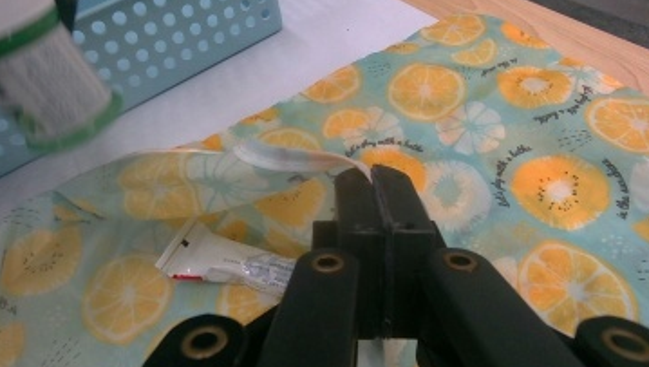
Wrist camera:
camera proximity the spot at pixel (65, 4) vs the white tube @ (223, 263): the spot at pixel (65, 4)
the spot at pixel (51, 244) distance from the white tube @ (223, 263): 12.1 centimetres
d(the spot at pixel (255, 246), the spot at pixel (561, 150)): 18.6 centimetres
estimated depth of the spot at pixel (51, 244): 24.7 centimetres
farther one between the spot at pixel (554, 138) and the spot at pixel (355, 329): the spot at pixel (554, 138)
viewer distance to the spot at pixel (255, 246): 22.5 centimetres
